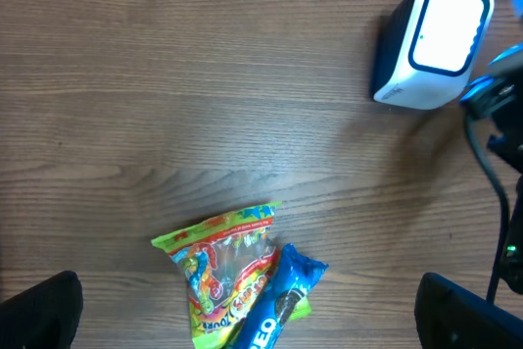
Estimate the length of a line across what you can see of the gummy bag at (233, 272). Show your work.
Actual size ≈ 11.1 cm
Edge pixels: (214, 218), (247, 312)
Apparent size = sqrt((247 - 214)^2 + (312 - 218)^2) = 100 px
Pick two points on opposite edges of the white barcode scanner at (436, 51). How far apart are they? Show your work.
Actual size ≈ 11.0 cm
Edge pixels: (378, 42), (474, 57)
Apparent size = sqrt((474 - 378)^2 + (57 - 42)^2) = 97 px
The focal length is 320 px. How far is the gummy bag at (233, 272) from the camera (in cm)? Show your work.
Distance from the camera = focal length * actual size / apparent size = 320 * 11.1 / 100 = 35.5 cm
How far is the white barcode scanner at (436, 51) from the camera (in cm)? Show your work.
Distance from the camera = focal length * actual size / apparent size = 320 * 11.0 / 97 = 36.3 cm
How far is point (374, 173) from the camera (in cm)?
40.8
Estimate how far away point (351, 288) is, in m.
0.401
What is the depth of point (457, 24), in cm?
33.9
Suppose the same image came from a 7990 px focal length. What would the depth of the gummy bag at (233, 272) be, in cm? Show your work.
Distance from the camera = focal length * actual size / apparent size = 7990 * 11.1 / 100 = 886.9 cm
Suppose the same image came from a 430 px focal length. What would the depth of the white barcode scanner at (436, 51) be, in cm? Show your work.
Distance from the camera = focal length * actual size / apparent size = 430 * 11.0 / 97 = 48.8 cm
